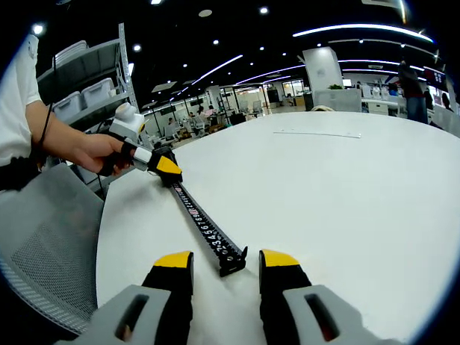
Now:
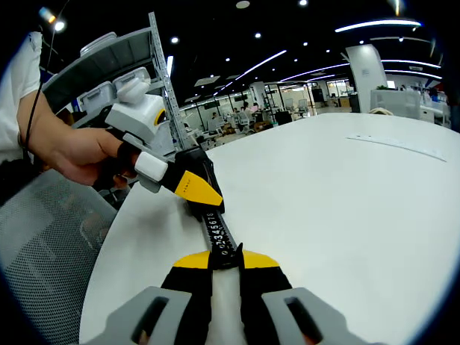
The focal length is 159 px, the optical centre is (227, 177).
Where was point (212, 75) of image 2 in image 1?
[169, 81]
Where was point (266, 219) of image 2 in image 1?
[205, 179]
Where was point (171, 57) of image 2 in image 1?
[131, 65]
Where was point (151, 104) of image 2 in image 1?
[138, 120]
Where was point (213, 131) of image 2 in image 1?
[169, 136]
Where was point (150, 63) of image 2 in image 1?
[114, 72]
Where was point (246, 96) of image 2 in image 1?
[201, 100]
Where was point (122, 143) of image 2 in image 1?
[123, 143]
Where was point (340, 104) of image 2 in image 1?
[296, 103]
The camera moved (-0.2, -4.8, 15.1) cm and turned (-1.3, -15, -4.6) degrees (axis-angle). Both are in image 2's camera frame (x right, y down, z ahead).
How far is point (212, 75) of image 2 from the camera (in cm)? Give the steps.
Same point in image 1: (169, 81)
Lens distortion: too large to triangulate
Depth ≈ 461.8 cm
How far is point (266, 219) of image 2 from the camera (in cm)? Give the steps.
Same point in image 1: (205, 179)
Lens distortion: small
Without the rotation = (205, 179) rotated by (1.3, 15, 4.6) degrees = (247, 175)
Parallax in y = 175 - 219 = -44 px
Pixels from centre = 175 - 177 = -2 px
Depth = (focal length · move down - pixels from centre · move ahead) / parallax = (159 · (-4.8) - (-2) · 15.1) / (-44) = (-763.2 - (-30.2)) / (-44) = -733 / (-44) = 16.7 cm
